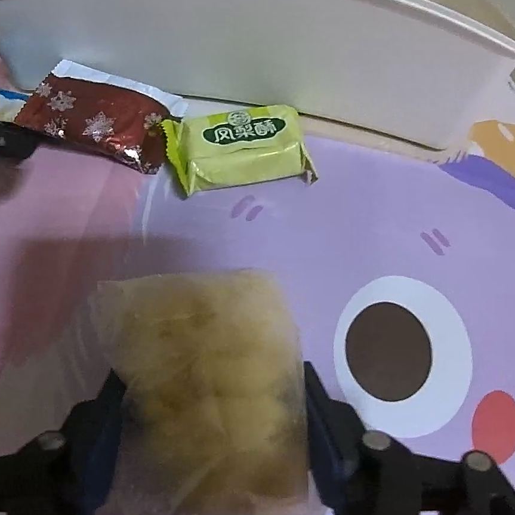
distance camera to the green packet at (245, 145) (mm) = 154
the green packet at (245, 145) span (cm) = 6.2
